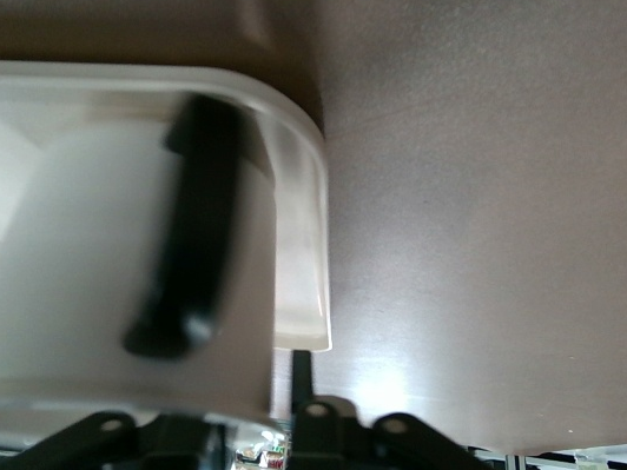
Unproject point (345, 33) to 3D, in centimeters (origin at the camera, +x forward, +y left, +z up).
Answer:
(11.3, -0.8, 5.0)

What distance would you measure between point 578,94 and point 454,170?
0.045 meters

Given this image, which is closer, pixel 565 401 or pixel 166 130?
pixel 166 130

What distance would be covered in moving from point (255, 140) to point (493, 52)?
0.237 feet

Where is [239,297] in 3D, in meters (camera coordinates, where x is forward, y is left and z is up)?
(0.124, 0.020, -0.017)

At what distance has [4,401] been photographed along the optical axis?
0.094 m

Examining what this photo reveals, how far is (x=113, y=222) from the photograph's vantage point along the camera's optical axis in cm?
12.1

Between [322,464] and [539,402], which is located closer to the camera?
[322,464]

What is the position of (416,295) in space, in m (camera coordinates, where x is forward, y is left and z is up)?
(0.271, -0.060, -0.035)

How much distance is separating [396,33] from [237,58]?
0.141 ft

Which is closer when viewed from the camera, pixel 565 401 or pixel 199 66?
pixel 199 66

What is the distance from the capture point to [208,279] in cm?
11.5

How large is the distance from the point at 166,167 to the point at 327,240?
0.091 metres

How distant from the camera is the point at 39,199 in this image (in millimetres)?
128

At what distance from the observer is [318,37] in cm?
11.4

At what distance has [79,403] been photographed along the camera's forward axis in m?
0.095

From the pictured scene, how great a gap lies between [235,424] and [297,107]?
0.089 m

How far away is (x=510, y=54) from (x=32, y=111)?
0.148 m

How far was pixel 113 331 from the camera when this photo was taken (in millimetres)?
105

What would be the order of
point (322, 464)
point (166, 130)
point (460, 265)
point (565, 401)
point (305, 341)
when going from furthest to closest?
point (565, 401), point (305, 341), point (460, 265), point (166, 130), point (322, 464)

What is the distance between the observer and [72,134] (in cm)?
14.3

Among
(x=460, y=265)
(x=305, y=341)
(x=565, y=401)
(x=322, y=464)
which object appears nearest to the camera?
(x=322, y=464)

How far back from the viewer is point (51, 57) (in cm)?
12.9
